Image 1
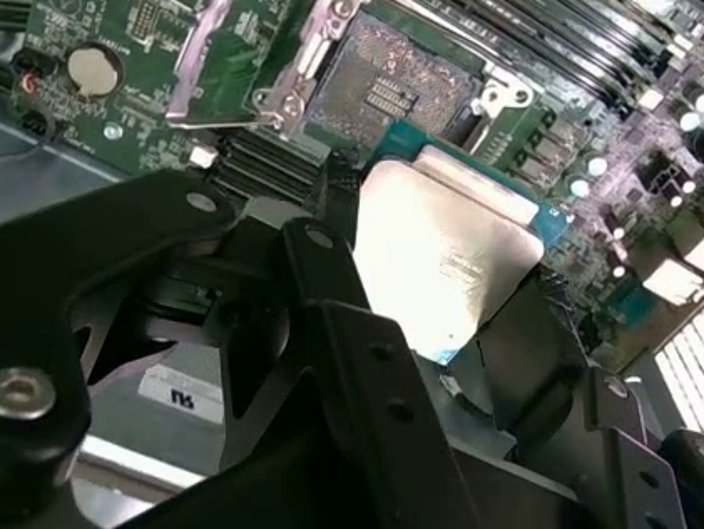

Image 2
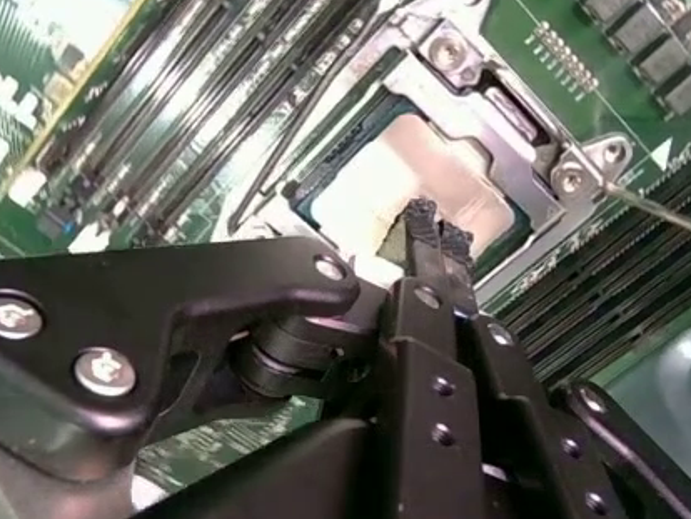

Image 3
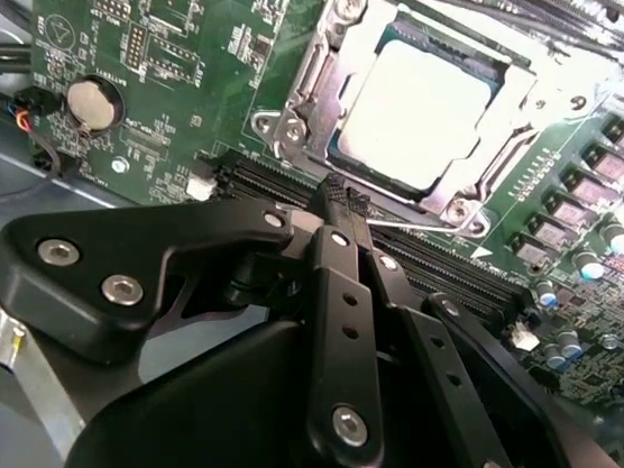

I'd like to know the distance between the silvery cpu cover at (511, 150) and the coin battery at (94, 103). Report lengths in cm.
15.7

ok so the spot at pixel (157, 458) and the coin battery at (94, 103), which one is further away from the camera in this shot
coin battery at (94, 103)

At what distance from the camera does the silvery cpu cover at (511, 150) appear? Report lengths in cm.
15.5

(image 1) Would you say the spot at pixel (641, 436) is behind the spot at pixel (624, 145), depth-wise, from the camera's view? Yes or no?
No

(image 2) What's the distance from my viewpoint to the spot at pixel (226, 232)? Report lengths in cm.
18.7

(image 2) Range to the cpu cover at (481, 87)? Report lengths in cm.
16.3

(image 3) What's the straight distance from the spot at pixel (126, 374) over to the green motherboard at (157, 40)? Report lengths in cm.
13.4

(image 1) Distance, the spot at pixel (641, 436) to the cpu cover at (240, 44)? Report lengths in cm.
22.6

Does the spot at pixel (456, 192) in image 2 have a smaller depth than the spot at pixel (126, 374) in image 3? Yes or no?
No

